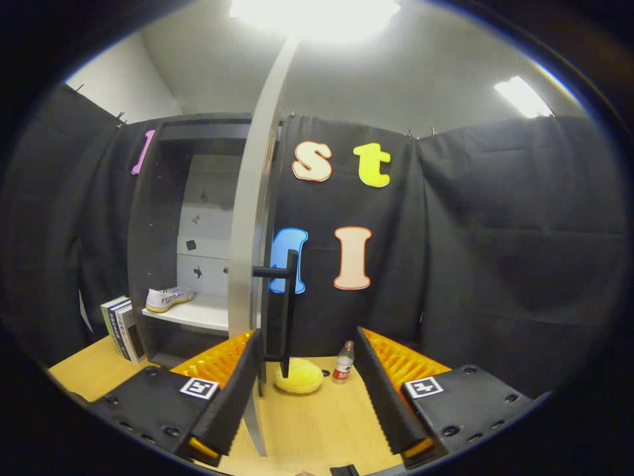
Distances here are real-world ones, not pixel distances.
The estimated distance from the spot at x=332, y=250 to the spot at x=225, y=202 is 45.5 cm.
The estimated distance from the spot at x=361, y=251 to the spot at x=297, y=96 is 147.9 cm.
The estimated distance from the spot at x=176, y=214 to the spot at x=452, y=273 is 110.8 cm.
The depth of the spot at x=452, y=273 is 77.5 cm.
Along the camera's viewing axis, the spot at x=176, y=214 is 64.4 cm out.
Between the spot at x=158, y=158 and the spot at x=361, y=251, the lens is nearest to the spot at x=158, y=158.
